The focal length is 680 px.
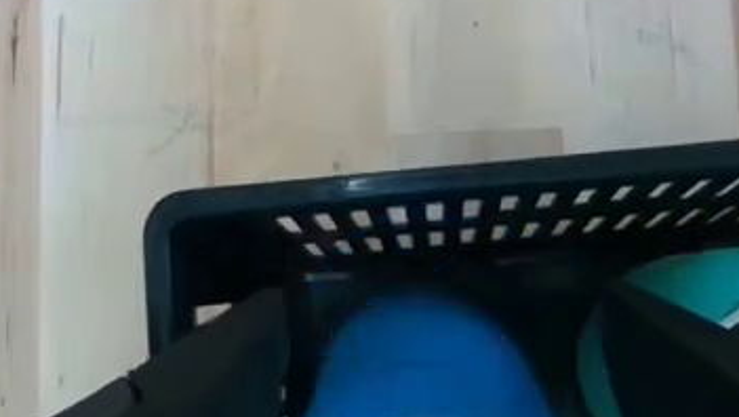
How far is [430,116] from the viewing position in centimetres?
17.3

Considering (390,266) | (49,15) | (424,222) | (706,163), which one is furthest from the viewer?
(49,15)

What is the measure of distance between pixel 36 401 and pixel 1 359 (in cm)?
1.5

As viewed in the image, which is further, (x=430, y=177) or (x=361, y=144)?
(x=361, y=144)

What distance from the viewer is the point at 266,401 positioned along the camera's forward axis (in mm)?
93

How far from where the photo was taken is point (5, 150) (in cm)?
18.4

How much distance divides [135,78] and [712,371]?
0.156 m

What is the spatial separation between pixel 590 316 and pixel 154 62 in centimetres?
12.7

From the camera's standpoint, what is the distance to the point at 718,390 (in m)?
0.074

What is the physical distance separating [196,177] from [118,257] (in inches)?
1.12

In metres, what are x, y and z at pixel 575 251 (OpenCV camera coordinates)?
(0.048, 0.010, 0.157)

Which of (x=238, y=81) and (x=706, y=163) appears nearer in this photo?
(x=706, y=163)

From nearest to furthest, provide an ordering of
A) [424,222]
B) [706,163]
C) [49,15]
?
[706,163] → [424,222] → [49,15]

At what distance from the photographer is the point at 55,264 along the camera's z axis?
7.07 inches

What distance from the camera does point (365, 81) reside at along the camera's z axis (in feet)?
0.580

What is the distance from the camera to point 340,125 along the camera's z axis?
6.90 inches

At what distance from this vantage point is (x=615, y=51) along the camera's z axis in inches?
6.64

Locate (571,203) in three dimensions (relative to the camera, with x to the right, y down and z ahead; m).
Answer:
(0.037, -0.001, 0.123)

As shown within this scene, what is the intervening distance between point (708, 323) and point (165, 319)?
85 mm

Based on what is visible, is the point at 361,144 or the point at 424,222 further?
the point at 361,144

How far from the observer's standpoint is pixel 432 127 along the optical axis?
172mm

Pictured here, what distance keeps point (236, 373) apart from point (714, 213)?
107 millimetres

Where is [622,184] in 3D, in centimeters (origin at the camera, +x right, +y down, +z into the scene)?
(4.3, -0.4, 11.5)
